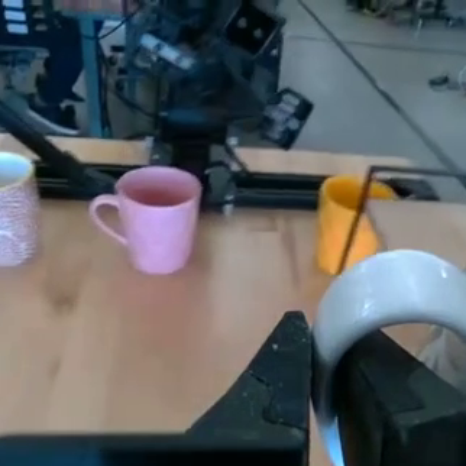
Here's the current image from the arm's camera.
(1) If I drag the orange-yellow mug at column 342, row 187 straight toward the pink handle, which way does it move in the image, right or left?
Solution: left
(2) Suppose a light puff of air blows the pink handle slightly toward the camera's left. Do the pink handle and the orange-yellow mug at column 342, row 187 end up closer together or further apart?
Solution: further apart
